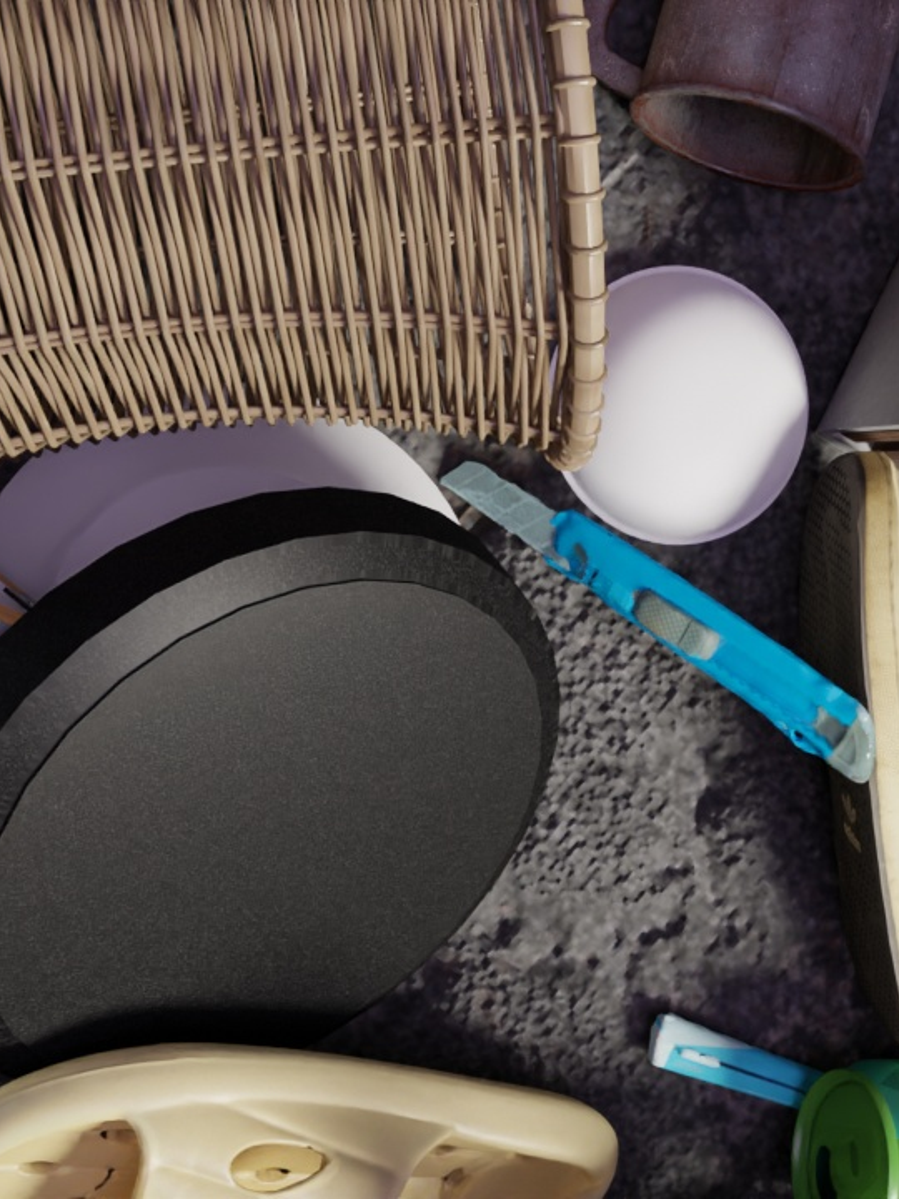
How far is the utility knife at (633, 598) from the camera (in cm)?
56.4
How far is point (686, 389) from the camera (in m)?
0.569
